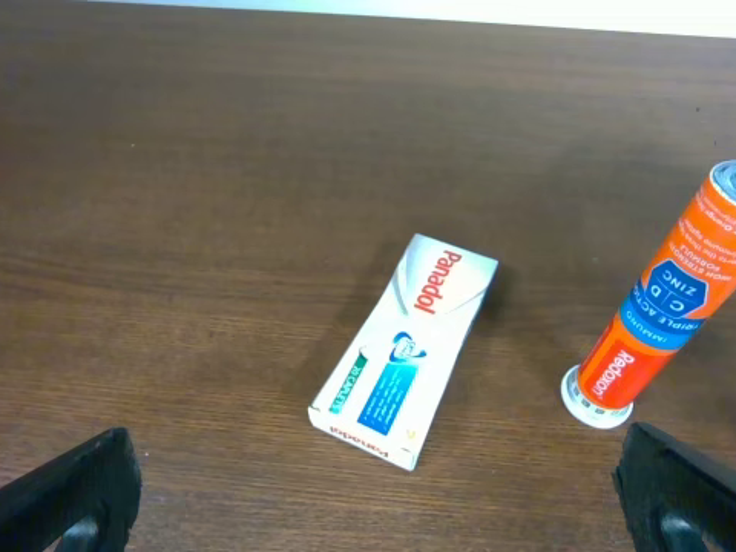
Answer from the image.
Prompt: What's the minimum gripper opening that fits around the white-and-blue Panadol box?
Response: around 46 millimetres

